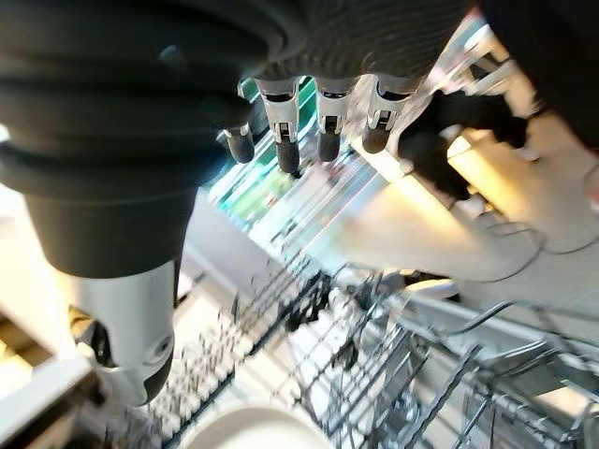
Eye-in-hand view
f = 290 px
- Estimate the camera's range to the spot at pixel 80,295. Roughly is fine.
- Around 8 cm.
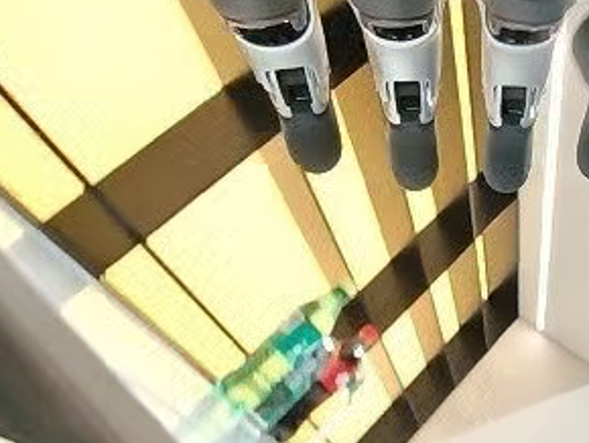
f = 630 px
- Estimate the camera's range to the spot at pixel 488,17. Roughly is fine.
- Around 14 cm.
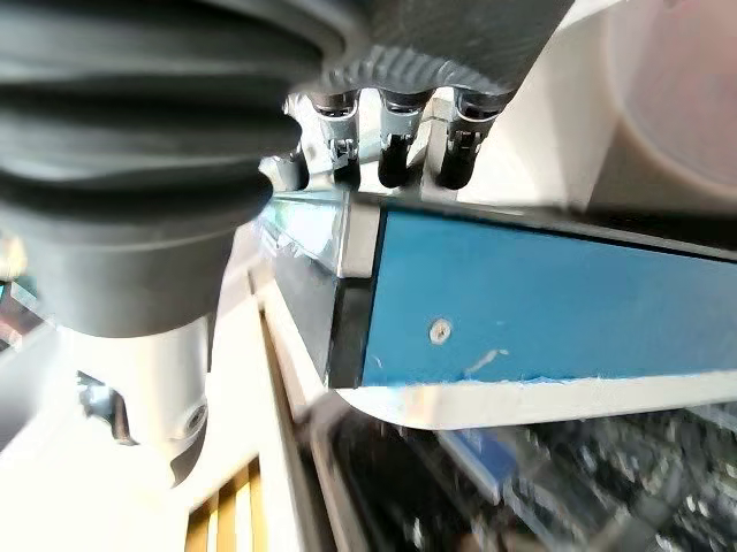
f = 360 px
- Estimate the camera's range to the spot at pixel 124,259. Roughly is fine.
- Around 6 cm.
